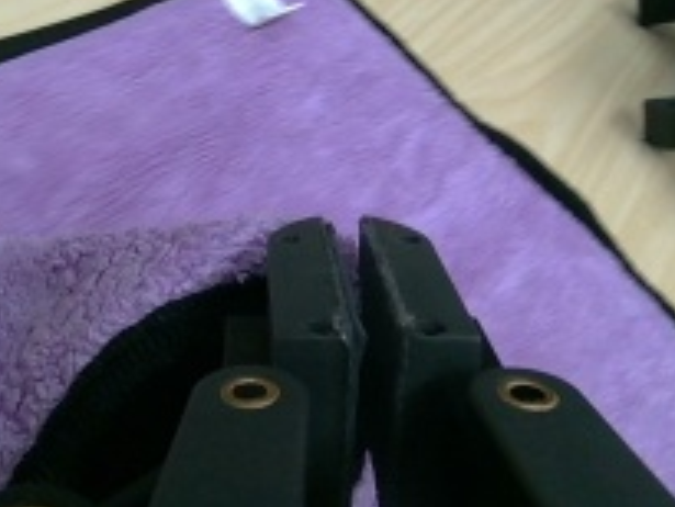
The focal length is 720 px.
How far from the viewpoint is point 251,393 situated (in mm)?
75

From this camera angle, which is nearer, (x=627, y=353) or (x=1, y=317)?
(x=1, y=317)

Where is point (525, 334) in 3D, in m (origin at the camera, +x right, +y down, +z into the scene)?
(0.061, 0.026, 0.240)

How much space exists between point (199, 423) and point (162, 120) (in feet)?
0.55

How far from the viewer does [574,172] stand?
0.974 ft

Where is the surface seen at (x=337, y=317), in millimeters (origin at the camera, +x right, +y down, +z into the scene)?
(0, 7, 84)

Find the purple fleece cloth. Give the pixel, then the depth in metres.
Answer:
[77,146], 0.200 metres

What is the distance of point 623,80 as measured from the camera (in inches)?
13.82

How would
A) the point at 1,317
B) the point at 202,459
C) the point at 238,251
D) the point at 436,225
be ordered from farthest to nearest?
the point at 436,225, the point at 1,317, the point at 238,251, the point at 202,459

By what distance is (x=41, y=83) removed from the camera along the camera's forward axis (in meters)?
0.20

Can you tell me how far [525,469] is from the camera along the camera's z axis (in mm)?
62

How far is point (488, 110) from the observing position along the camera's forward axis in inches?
11.56

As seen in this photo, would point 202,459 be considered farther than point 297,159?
No

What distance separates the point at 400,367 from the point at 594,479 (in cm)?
2.4

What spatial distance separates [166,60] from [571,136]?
174 millimetres

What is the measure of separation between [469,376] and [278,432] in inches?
0.97

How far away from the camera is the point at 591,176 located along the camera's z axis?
0.988 ft

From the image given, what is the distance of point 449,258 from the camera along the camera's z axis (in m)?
0.24
